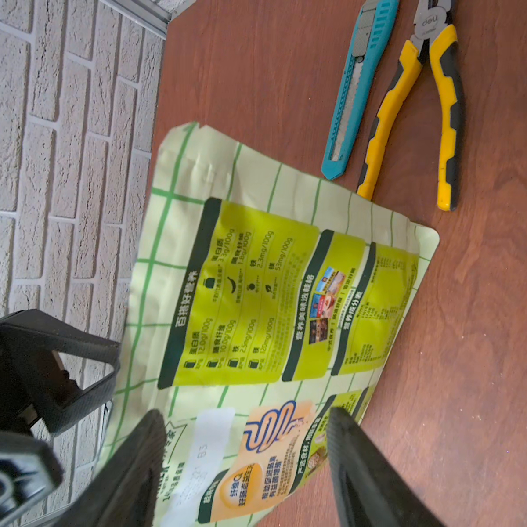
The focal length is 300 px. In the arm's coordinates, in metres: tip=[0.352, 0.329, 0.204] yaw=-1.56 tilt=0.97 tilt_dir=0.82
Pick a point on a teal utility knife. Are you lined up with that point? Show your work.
Teal utility knife: pixel (375, 20)
Where the gripper would land if lowered vertically: (432, 358)
Error right in the picture ~ -0.017 m
Error up in the picture ~ 0.268 m
Picture right, in the arm's axes = (cos(yaw), sin(yaw)) = (cos(-1.56), sin(-1.56)) = (0.011, -1.000)
Picture up, in the arm's axes = (-sin(yaw), cos(yaw)) = (1.000, 0.011)
Move = error right * picture right + error up * picture up = -0.017 * (0.011, -1.000) + 0.268 * (1.000, 0.011) = (0.268, 0.020) m
Target = tip + move = (0.352, 0.329) + (0.268, 0.020) = (0.620, 0.349) m
Distance to move = sqrt(0.268**2 + 0.020**2) = 0.269 m
Lined up (within 0.02 m)? 0.269 >= 0.02, so no
